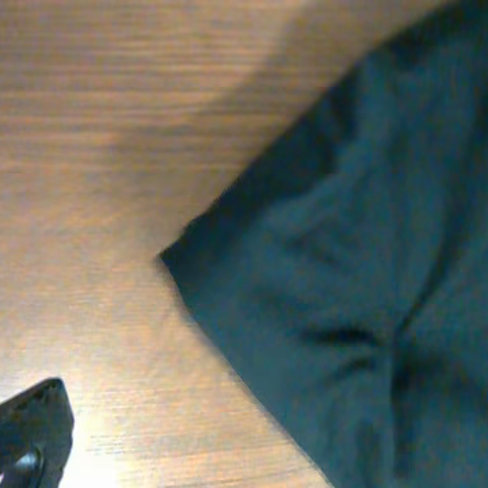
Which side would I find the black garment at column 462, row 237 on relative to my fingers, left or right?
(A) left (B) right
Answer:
(B) right
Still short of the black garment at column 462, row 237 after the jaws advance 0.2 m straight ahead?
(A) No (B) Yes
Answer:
(A) No
